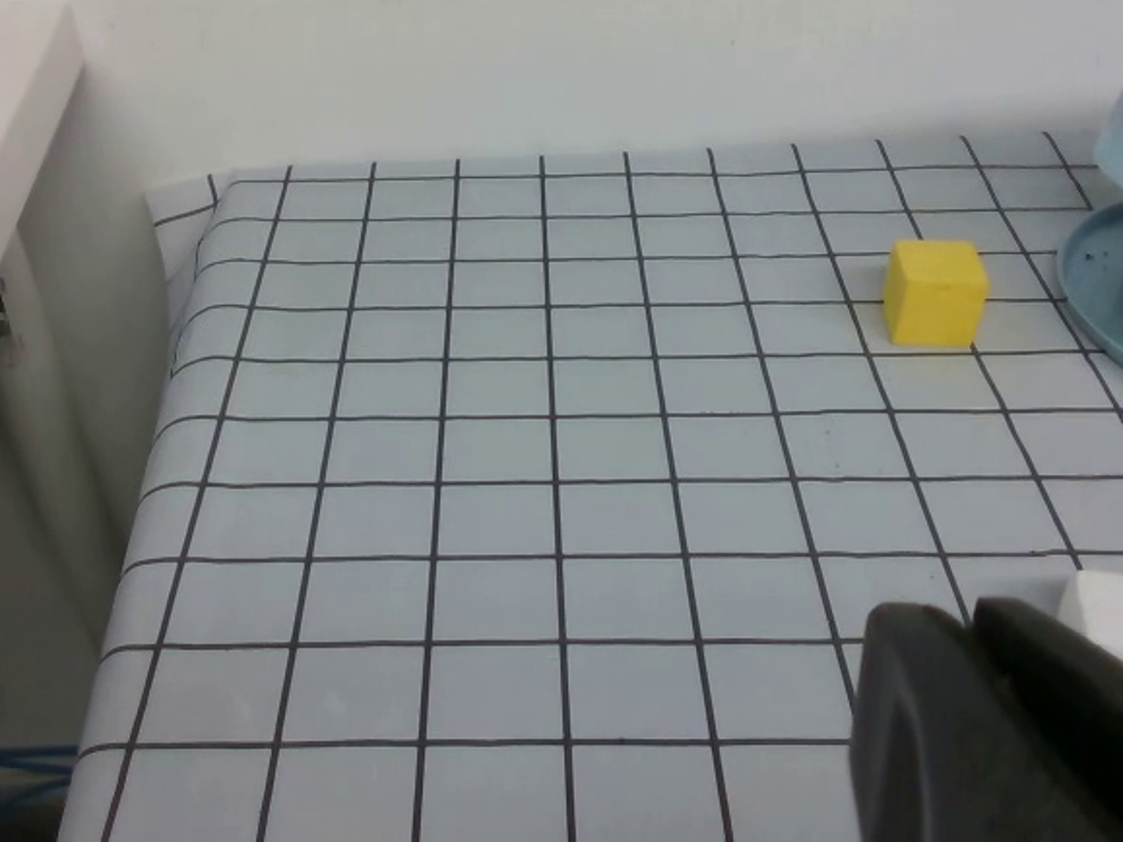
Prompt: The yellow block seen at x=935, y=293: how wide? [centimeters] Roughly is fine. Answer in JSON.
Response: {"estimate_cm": 5}

